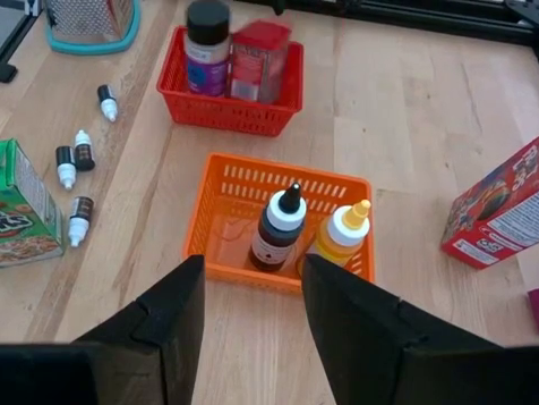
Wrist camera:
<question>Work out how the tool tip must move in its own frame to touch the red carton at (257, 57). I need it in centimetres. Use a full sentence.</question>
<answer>Move the gripper 3.0 centimeters right, 6.7 centimeters up and 29.9 centimeters forward.</answer>
